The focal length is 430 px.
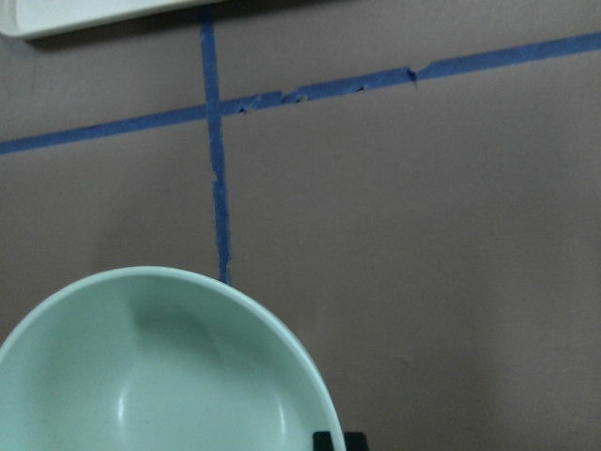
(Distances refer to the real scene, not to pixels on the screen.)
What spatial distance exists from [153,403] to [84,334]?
4.4 centimetres

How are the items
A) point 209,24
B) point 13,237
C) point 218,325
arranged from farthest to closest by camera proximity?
point 13,237, point 209,24, point 218,325

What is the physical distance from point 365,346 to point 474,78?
0.544ft

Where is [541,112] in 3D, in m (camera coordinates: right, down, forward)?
(0.131, -0.061, 0.237)

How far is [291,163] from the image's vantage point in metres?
0.272

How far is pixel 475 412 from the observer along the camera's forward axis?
237 mm

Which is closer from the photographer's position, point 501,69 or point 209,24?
point 501,69

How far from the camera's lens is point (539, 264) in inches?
9.19

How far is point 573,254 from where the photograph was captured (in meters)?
0.229

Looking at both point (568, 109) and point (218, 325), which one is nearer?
point (218, 325)

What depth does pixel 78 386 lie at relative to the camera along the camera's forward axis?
194 millimetres

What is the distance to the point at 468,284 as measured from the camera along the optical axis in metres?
0.242

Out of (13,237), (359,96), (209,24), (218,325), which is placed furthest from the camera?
(13,237)

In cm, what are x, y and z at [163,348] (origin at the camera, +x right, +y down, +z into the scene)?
(-6.2, 5.6, 19.7)

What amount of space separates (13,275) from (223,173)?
183mm

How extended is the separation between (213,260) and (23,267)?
0.505 ft

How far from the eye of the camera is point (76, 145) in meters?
0.315

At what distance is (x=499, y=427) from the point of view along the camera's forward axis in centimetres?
23.4

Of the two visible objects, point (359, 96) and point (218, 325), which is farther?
point (359, 96)

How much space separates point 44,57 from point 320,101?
219 millimetres

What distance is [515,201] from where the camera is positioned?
9.37 inches

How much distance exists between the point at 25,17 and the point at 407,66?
0.287 metres

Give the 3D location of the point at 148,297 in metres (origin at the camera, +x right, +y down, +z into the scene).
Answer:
(-0.066, 0.031, 0.186)
